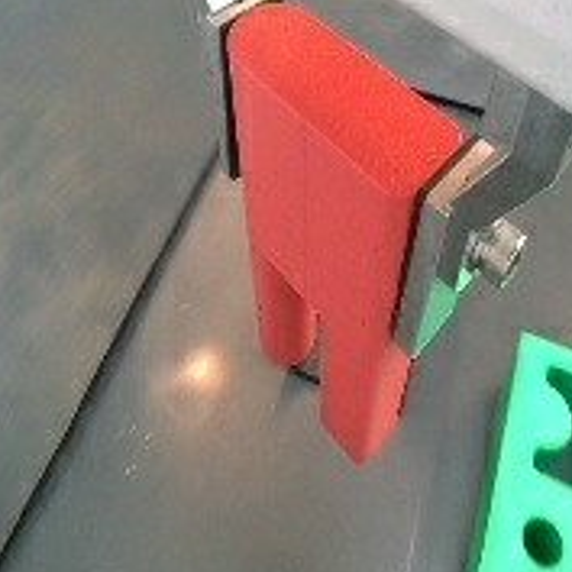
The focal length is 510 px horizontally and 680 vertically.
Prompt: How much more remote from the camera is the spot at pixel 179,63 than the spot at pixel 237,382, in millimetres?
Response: 120 mm

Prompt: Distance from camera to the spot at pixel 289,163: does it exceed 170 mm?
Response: no

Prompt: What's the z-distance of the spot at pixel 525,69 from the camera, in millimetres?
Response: 70 mm

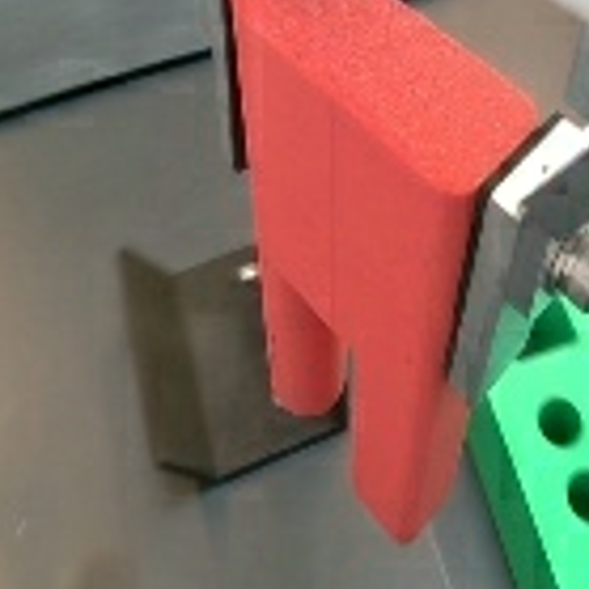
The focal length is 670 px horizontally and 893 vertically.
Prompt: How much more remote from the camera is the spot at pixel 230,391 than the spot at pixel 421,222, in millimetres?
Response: 275 mm

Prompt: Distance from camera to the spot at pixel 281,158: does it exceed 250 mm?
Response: no

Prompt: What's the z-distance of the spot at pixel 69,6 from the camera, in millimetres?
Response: 534 mm

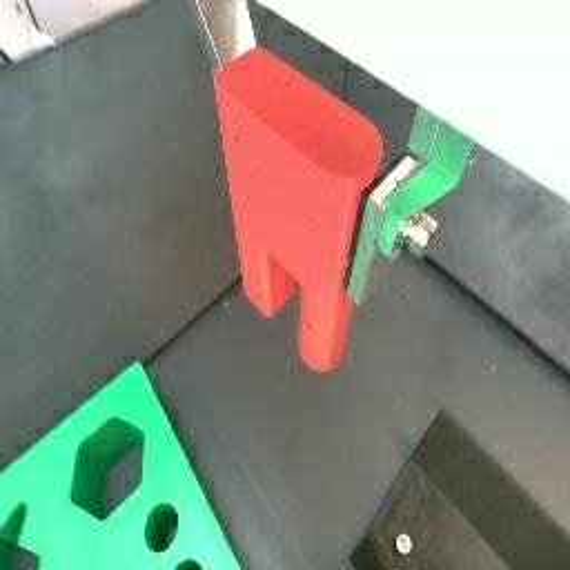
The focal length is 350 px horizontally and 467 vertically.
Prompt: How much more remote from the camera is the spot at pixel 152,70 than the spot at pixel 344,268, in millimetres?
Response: 184 mm

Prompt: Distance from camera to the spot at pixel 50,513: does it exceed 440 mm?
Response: no

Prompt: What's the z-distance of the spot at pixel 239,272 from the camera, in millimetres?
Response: 365 mm

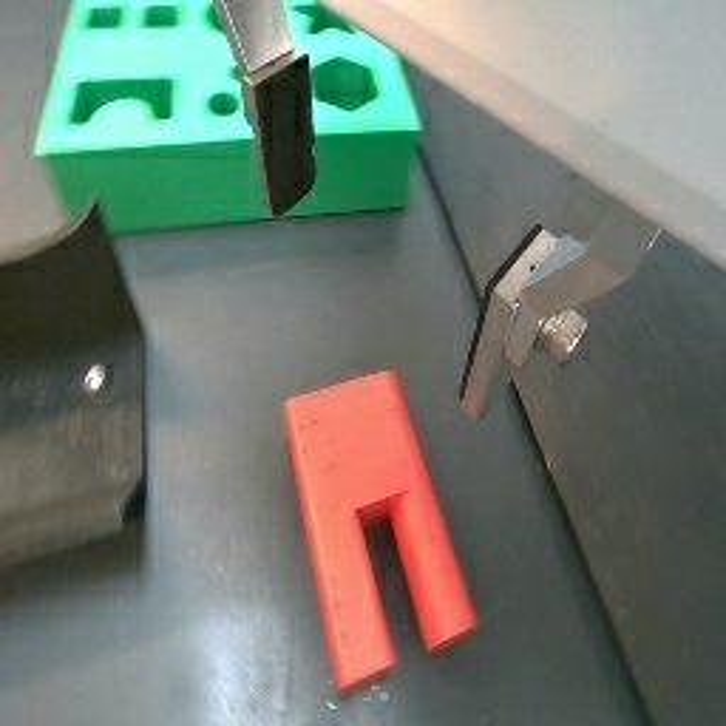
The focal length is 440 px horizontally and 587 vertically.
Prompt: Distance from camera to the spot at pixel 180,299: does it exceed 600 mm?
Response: no

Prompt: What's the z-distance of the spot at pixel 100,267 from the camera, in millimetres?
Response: 219 mm

